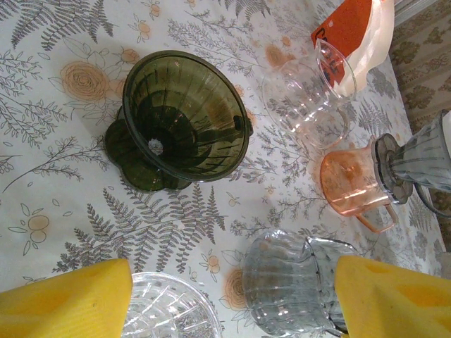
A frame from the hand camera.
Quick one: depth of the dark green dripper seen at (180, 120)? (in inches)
approximately 10.4 in
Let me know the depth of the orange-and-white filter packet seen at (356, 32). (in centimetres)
approximately 43.4 cm
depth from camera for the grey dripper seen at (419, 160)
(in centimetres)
approximately 31.1 cm
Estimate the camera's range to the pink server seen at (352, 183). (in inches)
approximately 15.2 in
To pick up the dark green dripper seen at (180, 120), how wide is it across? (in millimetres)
approximately 101 mm
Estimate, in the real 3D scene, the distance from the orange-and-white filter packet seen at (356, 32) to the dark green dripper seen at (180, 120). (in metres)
approximately 0.348 m
